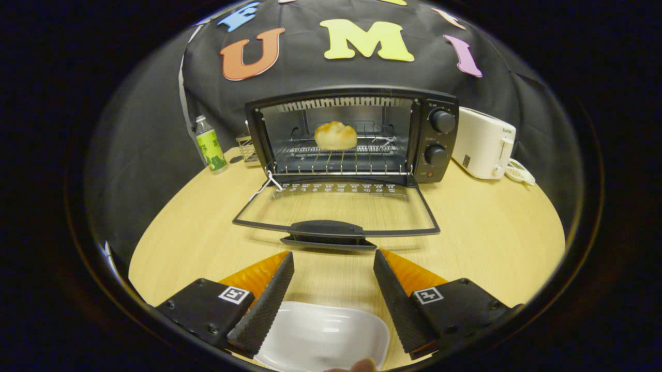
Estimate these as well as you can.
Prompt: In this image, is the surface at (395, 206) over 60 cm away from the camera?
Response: No

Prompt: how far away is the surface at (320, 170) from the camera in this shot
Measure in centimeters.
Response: 29.7 cm, roughly.

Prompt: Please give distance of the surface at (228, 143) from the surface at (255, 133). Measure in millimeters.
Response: It's about 542 mm.

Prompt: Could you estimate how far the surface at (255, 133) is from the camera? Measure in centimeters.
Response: The camera is 24.1 cm from the surface at (255, 133).

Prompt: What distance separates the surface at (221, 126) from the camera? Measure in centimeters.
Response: 56.8 cm from the camera.

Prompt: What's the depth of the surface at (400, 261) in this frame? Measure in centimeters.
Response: It's roughly 11.6 cm from the lens.

